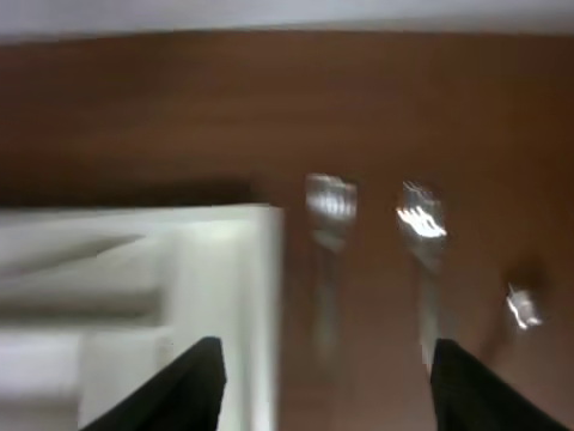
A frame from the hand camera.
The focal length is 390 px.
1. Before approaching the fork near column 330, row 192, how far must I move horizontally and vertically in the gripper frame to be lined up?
Right 0.6 centimetres / down 7.8 centimetres
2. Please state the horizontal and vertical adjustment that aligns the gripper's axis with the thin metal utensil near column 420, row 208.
Right 9.8 centimetres / down 9.0 centimetres
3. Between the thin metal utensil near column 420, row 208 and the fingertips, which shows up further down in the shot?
The fingertips
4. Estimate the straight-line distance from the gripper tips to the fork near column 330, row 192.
32.1 centimetres
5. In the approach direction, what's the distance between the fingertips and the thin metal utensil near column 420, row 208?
29.6 centimetres
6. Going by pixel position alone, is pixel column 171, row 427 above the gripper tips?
No
